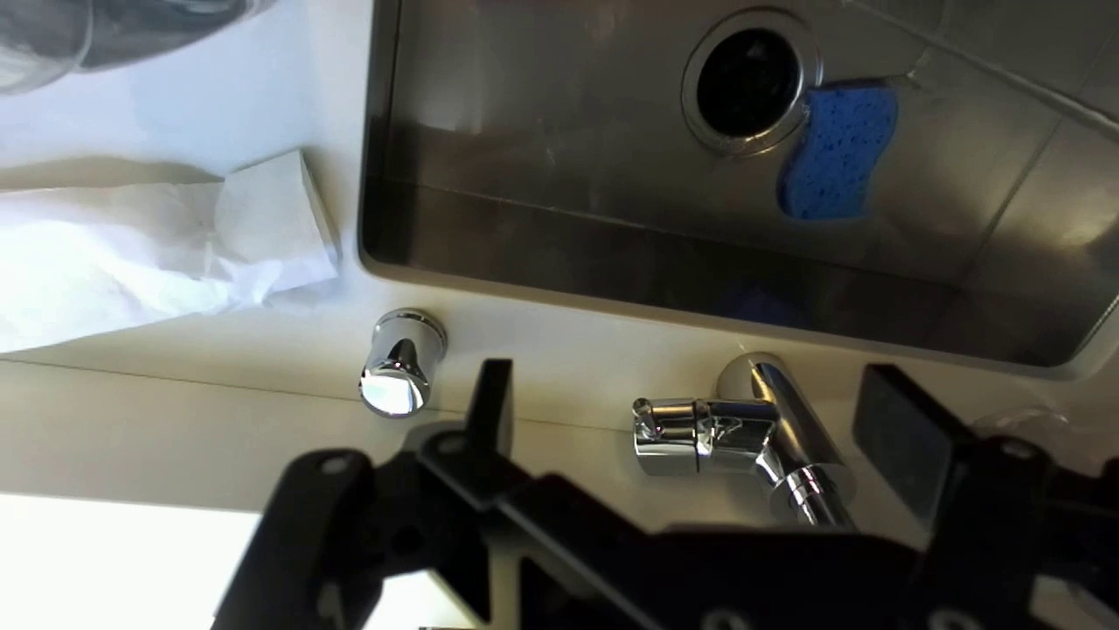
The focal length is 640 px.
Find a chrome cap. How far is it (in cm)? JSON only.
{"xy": [402, 363], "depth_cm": 36.5}
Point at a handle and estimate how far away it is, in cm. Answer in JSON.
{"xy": [649, 423], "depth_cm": 38.8}
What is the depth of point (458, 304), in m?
0.41
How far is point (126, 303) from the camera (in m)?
0.34
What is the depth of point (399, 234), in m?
0.46
